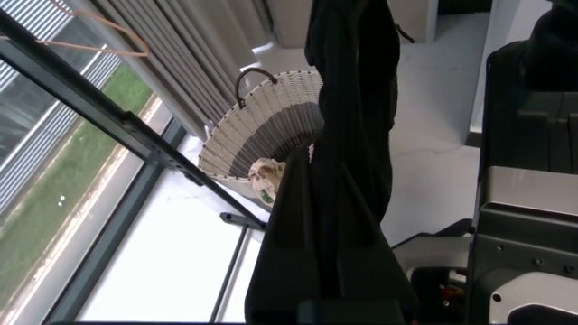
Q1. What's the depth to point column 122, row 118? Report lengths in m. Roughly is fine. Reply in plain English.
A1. That's 0.48 m.

